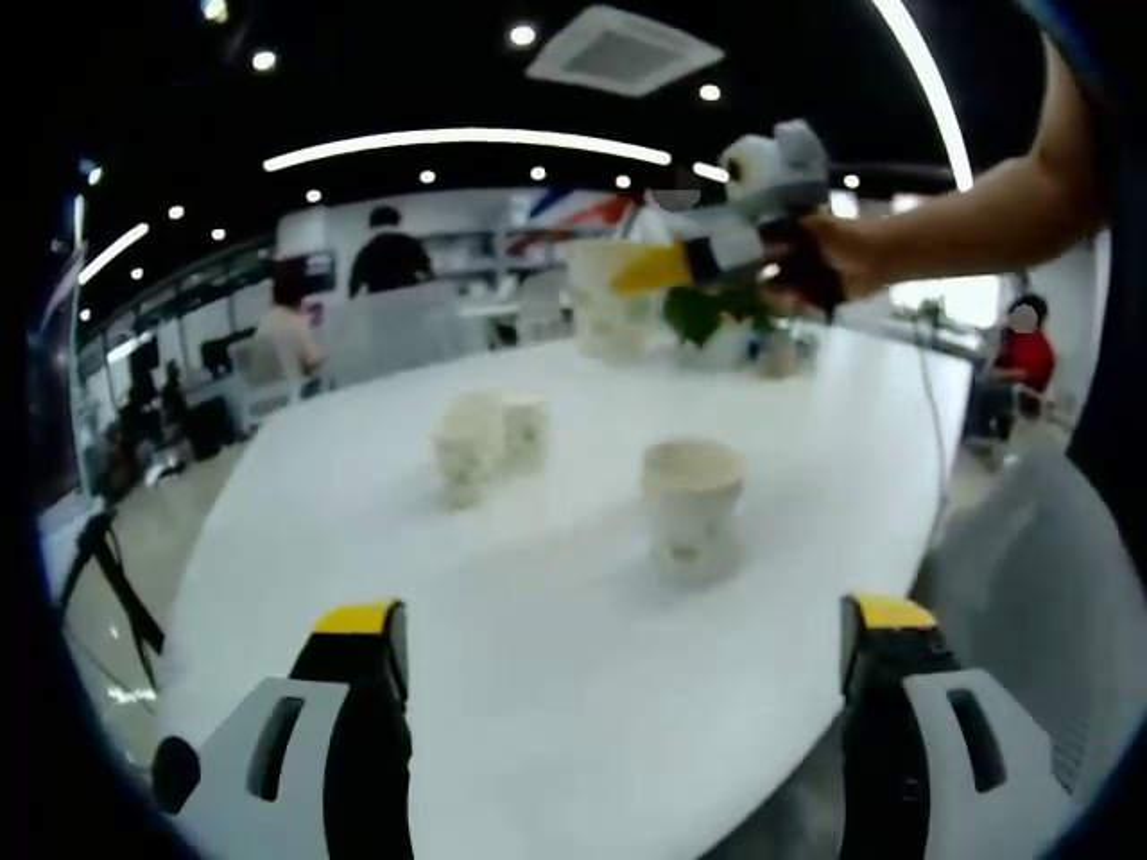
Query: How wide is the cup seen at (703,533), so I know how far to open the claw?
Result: 5.7cm
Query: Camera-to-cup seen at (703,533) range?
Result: 25.0cm
